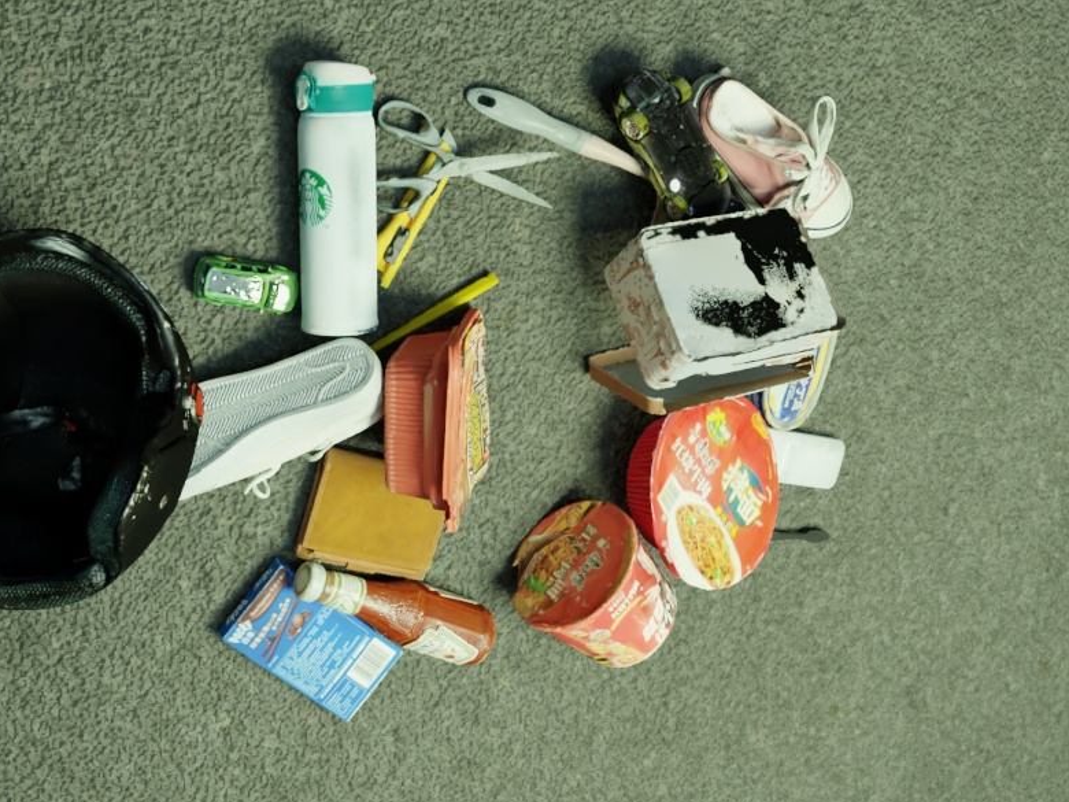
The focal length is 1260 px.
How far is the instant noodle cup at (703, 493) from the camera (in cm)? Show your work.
Edges: (711, 401), (711, 590)
Real span parallel to the image plane ≈ 18.3 cm
Span in the image = 590 - 401 = 189 px
Depth = focal length · real span / span in the image = 1260 · 18.3 / 189 = 122.0 cm
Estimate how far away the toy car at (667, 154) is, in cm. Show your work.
Edges: (639, 70), (709, 216)
Real span parallel to the image plane ≈ 14.5 cm
Span in the image = √((709 - 639)² + (216 - 70)²) = 162 px
Depth = focal length · real span / span in the image = 1260 · 14.5 / 162 = 112.8 cm
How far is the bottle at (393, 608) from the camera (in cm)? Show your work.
Edges: (295, 572), (493, 646)
Real span parallel to the image plane ≈ 19.3 cm
Span in the image = √((493 - 295)² + (646 - 572)²) = 211 px
Depth = focal length · real span / span in the image = 1260 · 19.3 / 211 = 115.3 cm
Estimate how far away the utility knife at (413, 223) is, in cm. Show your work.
Edges: (457, 144), (379, 283)
Real span parallel to the image plane ≈ 14.1 cm
Span in the image = √((457 - 379)² + (283 - 144)²) = 159 px
Depth = focal length · real span / span in the image = 1260 · 14.1 / 159 = 111.7 cm
